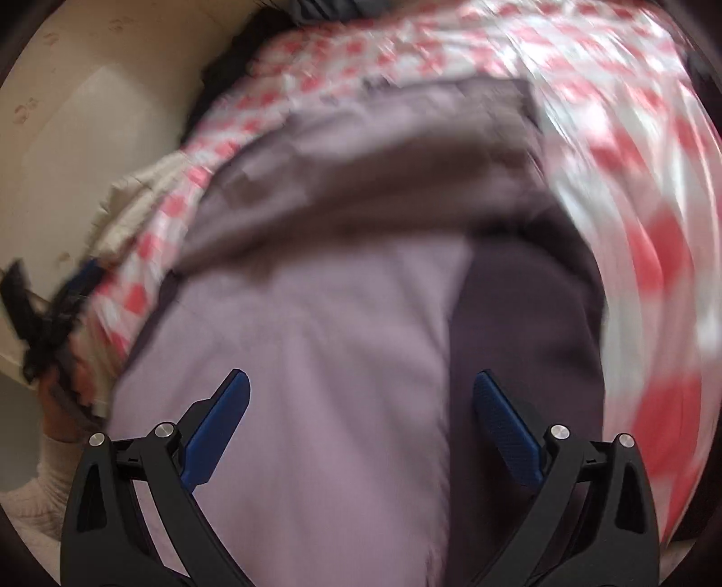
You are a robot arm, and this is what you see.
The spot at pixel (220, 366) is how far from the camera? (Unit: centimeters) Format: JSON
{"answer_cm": 24.0}
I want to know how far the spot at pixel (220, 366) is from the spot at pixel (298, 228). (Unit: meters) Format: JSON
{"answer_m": 0.158}
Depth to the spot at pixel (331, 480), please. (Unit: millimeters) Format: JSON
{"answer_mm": 133}
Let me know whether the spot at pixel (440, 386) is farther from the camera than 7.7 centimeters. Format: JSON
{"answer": true}
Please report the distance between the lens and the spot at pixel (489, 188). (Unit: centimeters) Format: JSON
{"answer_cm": 17.7}
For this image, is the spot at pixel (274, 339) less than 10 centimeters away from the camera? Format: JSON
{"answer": false}
